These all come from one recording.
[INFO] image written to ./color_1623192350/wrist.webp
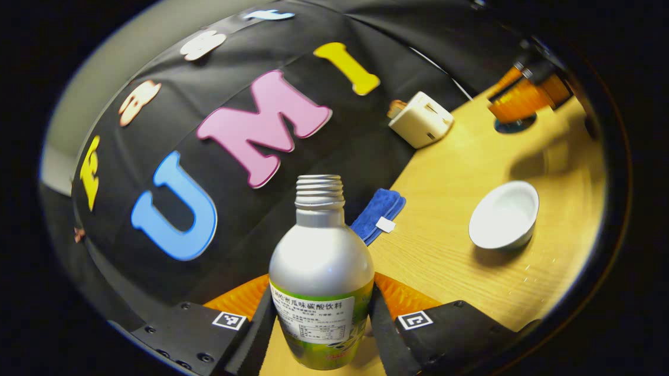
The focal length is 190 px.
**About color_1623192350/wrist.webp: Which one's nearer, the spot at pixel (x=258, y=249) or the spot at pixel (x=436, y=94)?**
the spot at pixel (x=258, y=249)

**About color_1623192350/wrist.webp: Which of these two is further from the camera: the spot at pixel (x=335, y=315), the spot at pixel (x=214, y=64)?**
the spot at pixel (x=214, y=64)

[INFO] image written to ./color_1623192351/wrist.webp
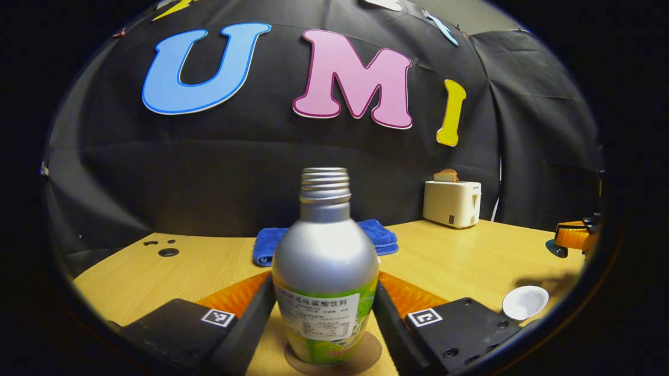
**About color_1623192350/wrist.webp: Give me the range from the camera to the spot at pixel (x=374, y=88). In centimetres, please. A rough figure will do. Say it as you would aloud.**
sixty-six centimetres

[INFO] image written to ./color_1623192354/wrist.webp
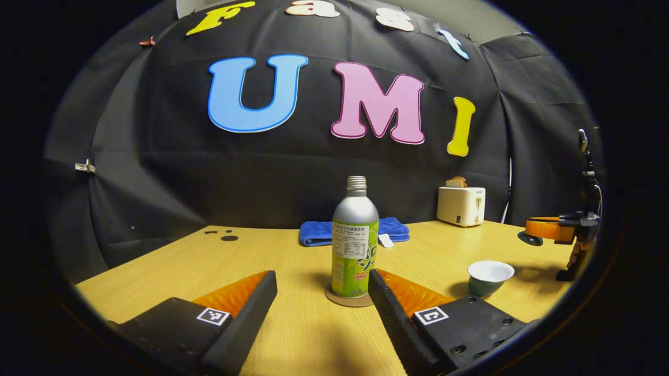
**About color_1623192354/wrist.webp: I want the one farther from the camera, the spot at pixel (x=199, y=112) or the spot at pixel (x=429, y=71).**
the spot at pixel (x=429, y=71)

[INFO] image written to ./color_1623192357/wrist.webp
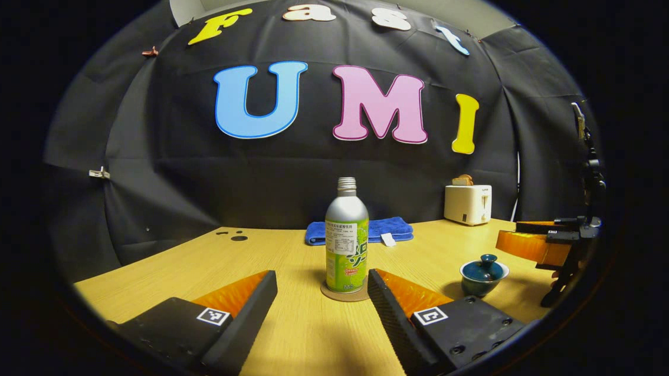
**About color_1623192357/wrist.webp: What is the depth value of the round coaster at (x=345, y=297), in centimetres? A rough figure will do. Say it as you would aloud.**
twenty-five centimetres

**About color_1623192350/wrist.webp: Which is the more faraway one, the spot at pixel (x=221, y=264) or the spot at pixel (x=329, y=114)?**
the spot at pixel (x=329, y=114)

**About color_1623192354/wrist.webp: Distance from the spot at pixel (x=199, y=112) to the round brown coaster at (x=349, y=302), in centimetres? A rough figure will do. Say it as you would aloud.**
sixty-nine centimetres

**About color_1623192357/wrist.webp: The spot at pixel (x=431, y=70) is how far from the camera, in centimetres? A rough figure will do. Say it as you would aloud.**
fifty-eight centimetres

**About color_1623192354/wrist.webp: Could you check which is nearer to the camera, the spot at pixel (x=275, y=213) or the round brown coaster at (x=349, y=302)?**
the round brown coaster at (x=349, y=302)

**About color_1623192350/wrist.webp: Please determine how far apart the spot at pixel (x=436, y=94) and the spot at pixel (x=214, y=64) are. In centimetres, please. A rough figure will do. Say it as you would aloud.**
ninety-eight centimetres

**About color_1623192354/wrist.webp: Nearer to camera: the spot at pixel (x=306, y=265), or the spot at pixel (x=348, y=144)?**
the spot at pixel (x=306, y=265)

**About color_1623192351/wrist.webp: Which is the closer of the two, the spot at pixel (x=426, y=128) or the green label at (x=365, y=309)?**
the green label at (x=365, y=309)

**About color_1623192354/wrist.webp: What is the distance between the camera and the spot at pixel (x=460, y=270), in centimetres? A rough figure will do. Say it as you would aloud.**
thirty centimetres

